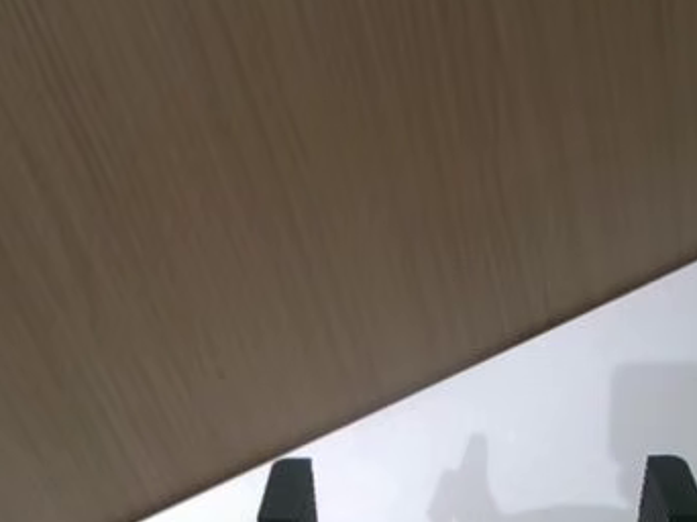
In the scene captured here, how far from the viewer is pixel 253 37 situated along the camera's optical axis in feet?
1.15

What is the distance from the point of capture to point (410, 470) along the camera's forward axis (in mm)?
369

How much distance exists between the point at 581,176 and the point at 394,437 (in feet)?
0.57

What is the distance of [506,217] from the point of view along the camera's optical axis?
420 mm

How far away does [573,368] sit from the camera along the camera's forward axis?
1.327 feet

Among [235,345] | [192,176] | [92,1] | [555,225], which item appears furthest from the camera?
[555,225]

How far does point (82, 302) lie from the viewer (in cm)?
36.1

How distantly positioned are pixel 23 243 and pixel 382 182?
6.20 inches

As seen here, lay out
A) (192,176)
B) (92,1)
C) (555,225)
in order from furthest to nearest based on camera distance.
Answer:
(555,225) → (192,176) → (92,1)

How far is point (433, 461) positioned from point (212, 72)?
0.649ft

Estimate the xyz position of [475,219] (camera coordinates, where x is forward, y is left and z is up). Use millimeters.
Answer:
(414, -66, 22)

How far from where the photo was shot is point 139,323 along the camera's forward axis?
1.222 ft

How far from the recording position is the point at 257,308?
15.35 inches

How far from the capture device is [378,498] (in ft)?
1.18

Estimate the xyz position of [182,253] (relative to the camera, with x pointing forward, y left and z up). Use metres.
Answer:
(0.369, 0.073, 0.003)

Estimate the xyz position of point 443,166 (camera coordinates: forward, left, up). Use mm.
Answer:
(398, -47, 46)

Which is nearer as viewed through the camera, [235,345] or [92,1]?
[92,1]

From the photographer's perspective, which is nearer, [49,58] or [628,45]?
[49,58]

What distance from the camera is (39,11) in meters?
0.32

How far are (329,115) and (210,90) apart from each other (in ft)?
0.17

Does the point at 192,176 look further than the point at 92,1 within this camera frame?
Yes

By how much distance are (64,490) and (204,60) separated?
207 mm
